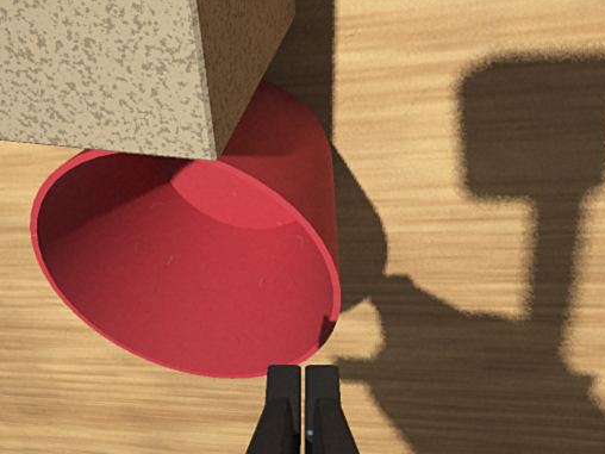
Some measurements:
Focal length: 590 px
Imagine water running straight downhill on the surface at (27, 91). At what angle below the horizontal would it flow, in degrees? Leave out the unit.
0
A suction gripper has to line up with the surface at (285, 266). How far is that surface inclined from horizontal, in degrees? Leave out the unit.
79
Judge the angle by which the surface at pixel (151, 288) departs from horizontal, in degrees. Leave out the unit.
79
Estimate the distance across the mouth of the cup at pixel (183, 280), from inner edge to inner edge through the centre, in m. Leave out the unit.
0.078
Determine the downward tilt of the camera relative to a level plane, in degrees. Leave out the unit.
48
